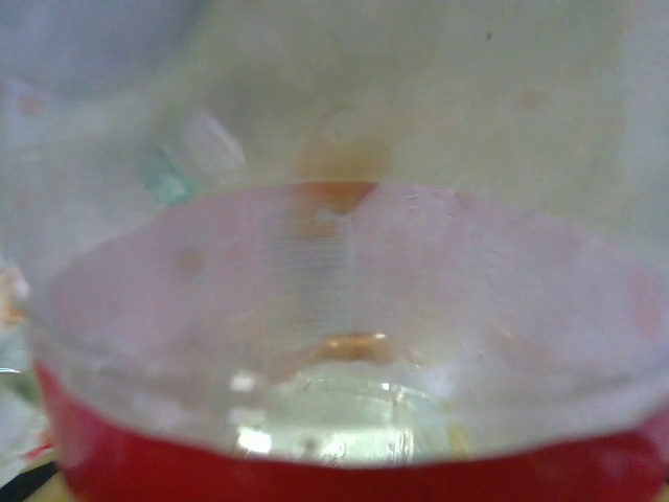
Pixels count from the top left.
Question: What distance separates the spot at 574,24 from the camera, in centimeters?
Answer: 23.1

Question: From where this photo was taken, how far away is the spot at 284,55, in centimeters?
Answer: 24.4

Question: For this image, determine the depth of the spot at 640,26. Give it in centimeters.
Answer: 22.9

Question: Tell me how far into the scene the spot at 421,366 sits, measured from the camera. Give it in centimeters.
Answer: 21.2

